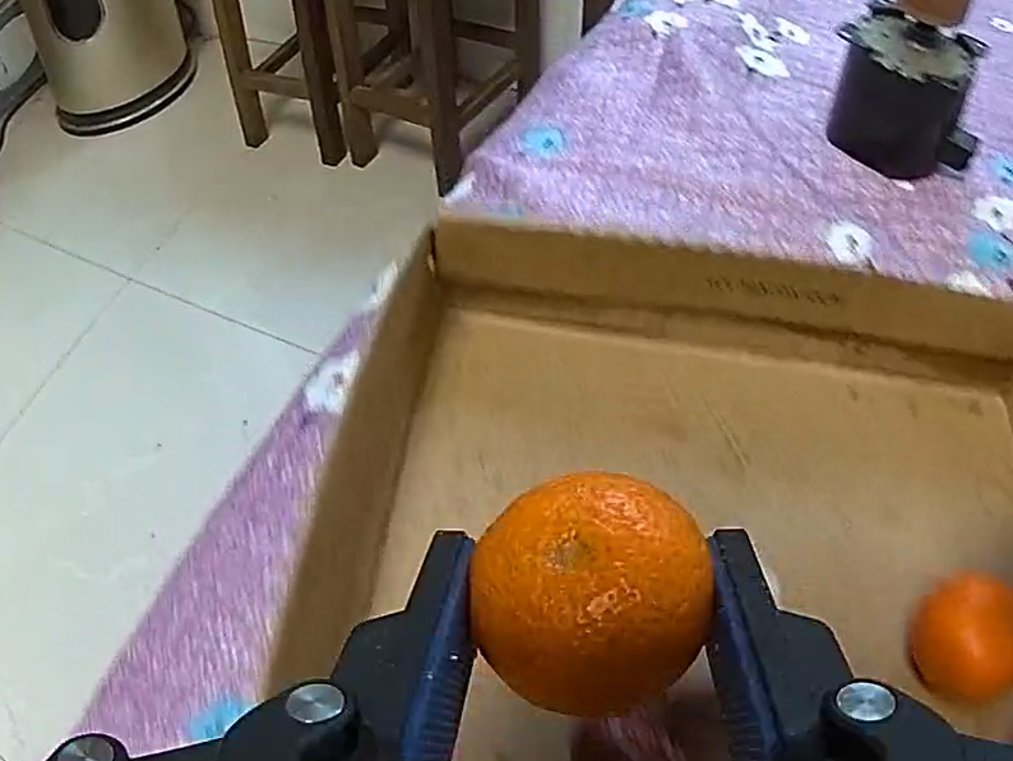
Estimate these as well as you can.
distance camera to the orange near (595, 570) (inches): 4.0
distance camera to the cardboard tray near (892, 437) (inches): 9.0
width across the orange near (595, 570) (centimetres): 3.3
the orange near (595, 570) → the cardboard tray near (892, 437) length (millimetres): 159
